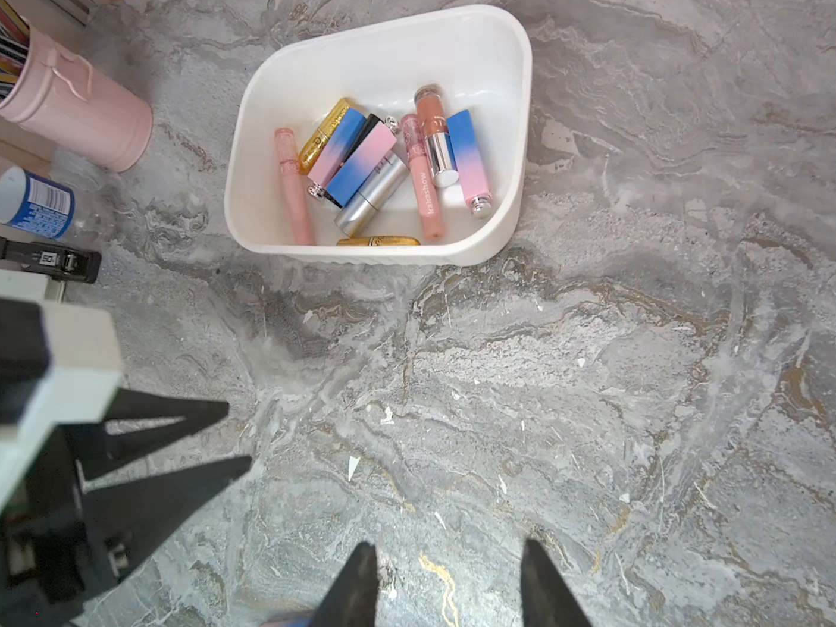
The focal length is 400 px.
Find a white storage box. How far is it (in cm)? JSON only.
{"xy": [463, 47], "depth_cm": 30.8}
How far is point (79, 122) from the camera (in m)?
0.427
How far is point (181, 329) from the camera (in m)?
0.421
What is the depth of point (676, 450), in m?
0.256
